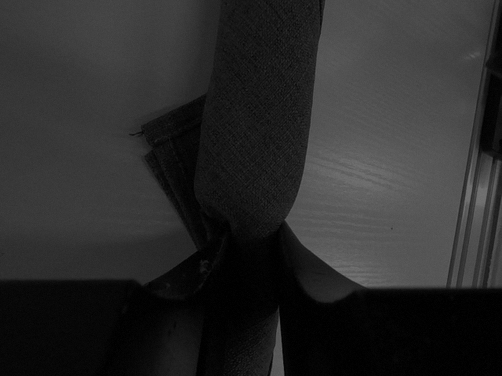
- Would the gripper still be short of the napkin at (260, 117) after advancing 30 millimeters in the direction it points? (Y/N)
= N
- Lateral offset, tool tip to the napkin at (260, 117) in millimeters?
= 4 to the right
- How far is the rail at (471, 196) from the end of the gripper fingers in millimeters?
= 238
